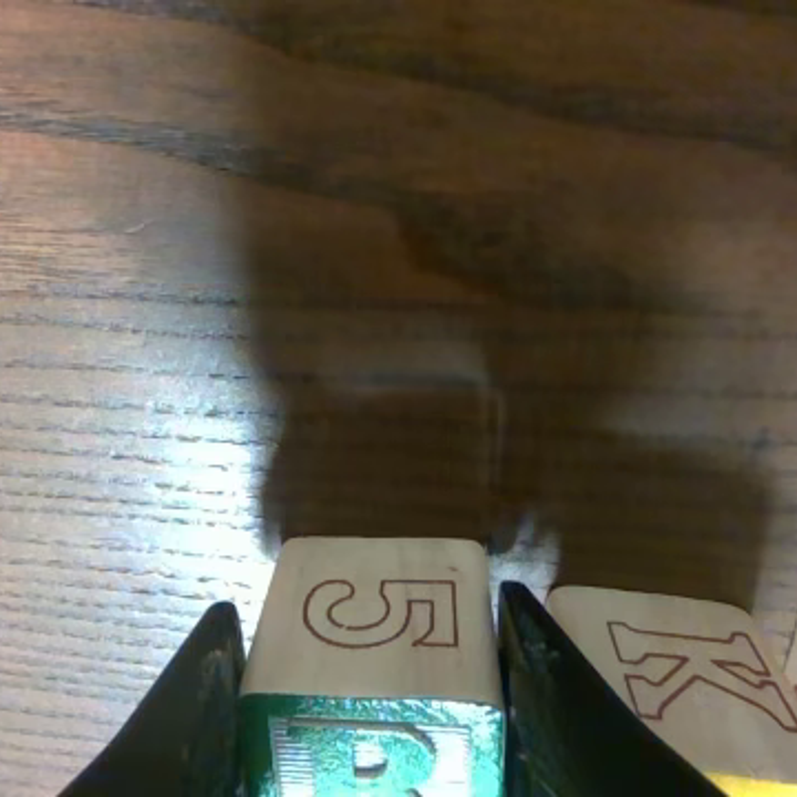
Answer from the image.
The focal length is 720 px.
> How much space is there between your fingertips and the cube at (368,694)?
2 centimeters
